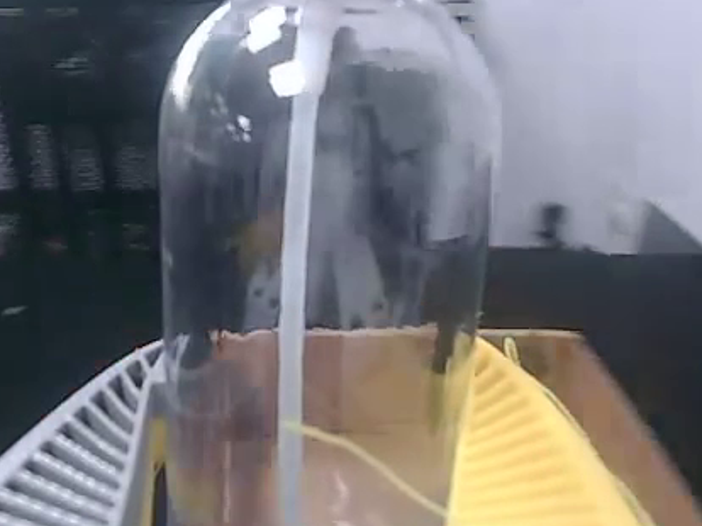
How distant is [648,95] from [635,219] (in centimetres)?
22.8

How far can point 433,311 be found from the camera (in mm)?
95

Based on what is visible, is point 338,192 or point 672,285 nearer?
point 338,192

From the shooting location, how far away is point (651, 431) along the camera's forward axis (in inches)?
14.49

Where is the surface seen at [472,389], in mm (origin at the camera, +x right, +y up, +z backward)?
(16, -17, -108)

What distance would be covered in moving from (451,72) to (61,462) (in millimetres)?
66

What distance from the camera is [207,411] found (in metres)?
0.099

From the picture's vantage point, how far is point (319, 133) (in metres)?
0.084

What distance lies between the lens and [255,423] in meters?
0.096

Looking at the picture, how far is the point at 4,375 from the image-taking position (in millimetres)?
363

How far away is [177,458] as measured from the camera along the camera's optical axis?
10.5 centimetres

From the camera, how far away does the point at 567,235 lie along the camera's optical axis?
5.749 feet

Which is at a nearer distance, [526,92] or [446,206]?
[446,206]

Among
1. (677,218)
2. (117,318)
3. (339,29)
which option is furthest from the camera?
(677,218)

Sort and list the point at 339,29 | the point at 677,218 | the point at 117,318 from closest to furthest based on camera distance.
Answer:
the point at 339,29 < the point at 117,318 < the point at 677,218

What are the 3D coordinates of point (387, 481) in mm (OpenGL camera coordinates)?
(4, -27, -99)

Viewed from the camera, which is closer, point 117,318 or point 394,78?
point 394,78

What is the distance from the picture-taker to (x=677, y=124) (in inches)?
52.34

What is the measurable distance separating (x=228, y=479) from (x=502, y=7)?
1.654m

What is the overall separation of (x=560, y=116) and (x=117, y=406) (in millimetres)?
1695

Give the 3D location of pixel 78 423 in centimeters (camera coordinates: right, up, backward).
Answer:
(-3.5, -2.1, -9.9)
